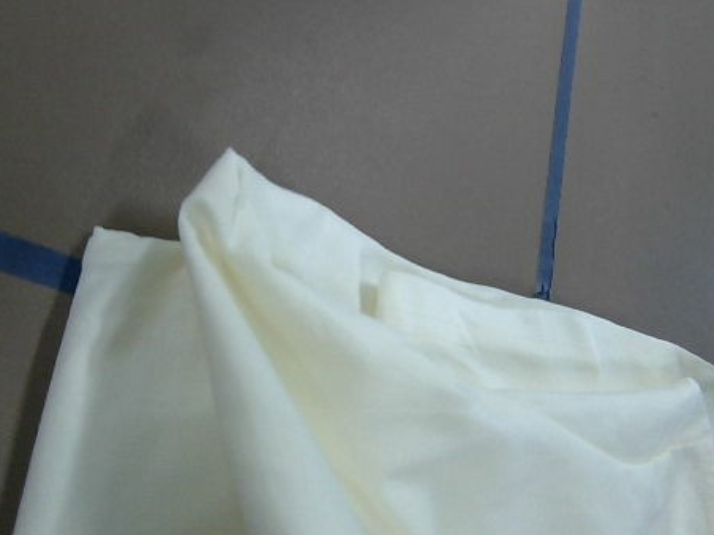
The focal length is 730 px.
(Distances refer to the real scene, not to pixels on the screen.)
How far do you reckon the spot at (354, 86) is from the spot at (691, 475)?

239mm

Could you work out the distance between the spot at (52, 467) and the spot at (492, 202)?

194mm

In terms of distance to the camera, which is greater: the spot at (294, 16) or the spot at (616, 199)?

the spot at (616, 199)

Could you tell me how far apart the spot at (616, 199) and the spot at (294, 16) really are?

191mm

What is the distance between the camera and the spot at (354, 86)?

266mm

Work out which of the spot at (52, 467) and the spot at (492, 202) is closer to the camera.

the spot at (52, 467)

